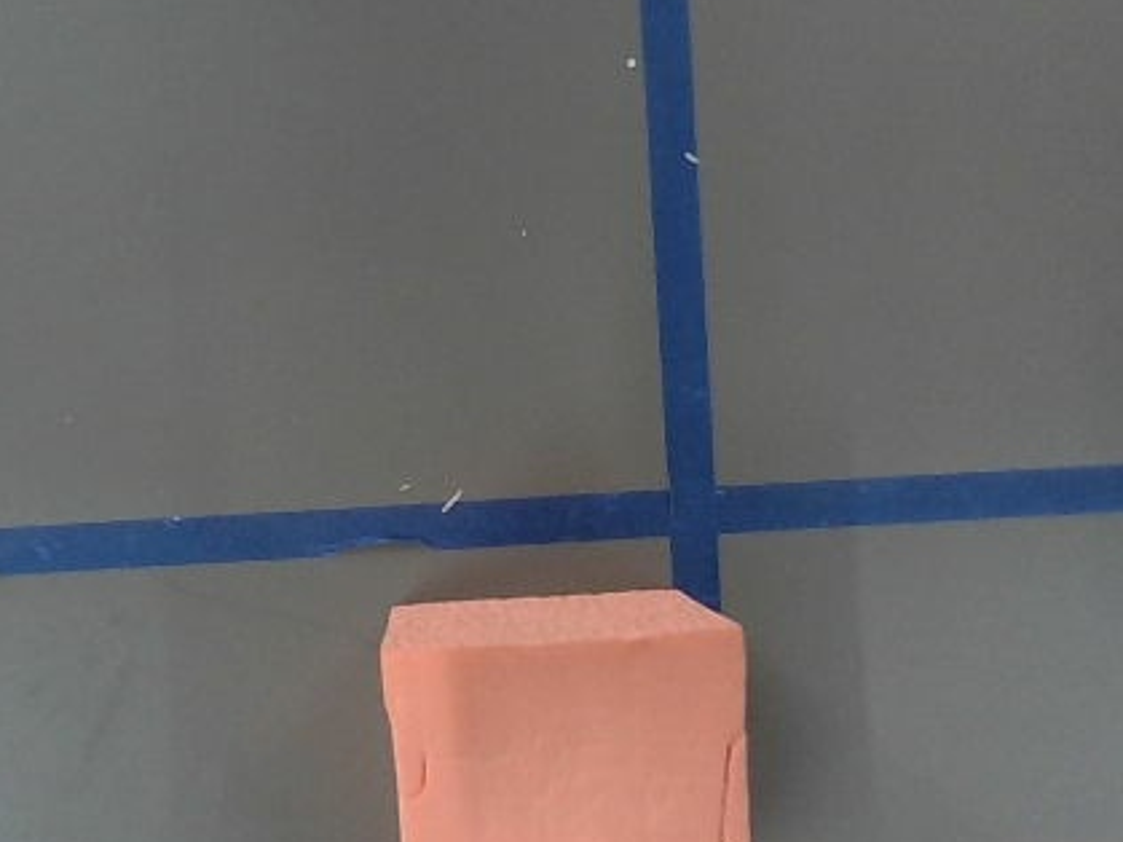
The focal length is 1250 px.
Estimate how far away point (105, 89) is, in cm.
24.8
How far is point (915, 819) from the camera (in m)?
0.260
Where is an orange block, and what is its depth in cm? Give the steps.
Pixel: (569, 730)
Edges: (402, 815), (747, 794)
Span in pixels = sqrt((747 - 402)^2 + (815 - 794)^2) = 346 px
True span ≈ 5.7 cm
Distance = focal length * true span / span in pixels = 1250 * 5.7 / 346 = 20.6 cm
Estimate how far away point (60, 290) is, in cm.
25.1
